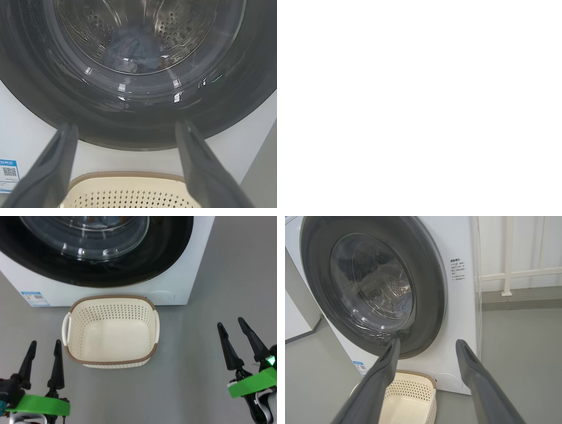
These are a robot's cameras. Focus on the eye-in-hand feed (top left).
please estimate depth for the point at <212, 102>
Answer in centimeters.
Roughly 39.9 cm.
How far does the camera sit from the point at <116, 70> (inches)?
Roughly 16.6 in.
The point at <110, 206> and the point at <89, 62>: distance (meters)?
Roughly 0.313 m.
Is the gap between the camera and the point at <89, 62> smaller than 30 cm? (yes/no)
No.
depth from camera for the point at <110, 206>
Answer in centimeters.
Roughly 53.8 cm.
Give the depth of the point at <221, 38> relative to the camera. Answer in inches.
Roughly 14.8 in.
